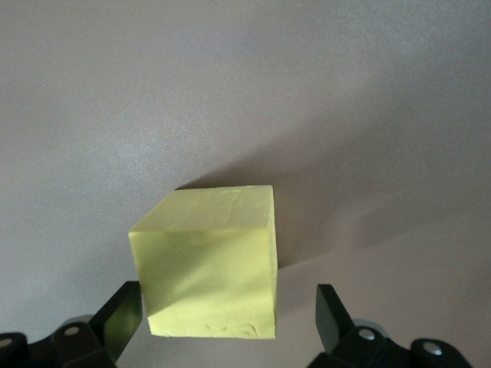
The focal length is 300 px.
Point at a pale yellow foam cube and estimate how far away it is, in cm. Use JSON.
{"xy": [203, 247], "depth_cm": 13.0}
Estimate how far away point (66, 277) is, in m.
0.22
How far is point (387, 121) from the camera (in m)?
0.16
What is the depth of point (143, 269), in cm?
13.7
